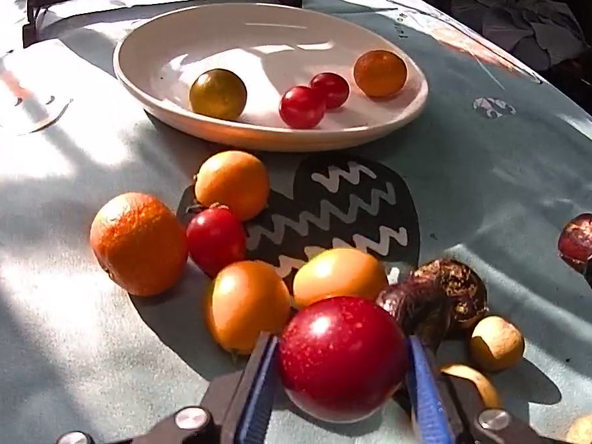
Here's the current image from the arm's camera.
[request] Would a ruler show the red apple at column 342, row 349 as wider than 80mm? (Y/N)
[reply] N.
